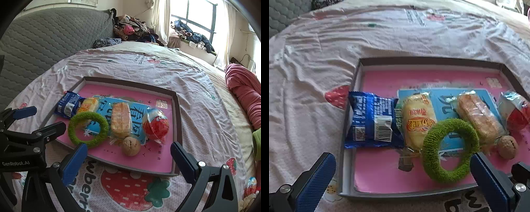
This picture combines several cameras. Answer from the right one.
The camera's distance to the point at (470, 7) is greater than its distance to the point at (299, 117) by 22.4 inches.
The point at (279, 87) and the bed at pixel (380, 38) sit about 10.4 inches from each other.
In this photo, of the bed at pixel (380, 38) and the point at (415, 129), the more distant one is the bed at pixel (380, 38).
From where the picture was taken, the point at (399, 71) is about 11.6 inches away.
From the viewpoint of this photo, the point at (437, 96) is 10.1 inches away.
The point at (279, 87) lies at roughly 10.5 inches from the camera.
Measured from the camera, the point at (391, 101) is 8.3 inches away.
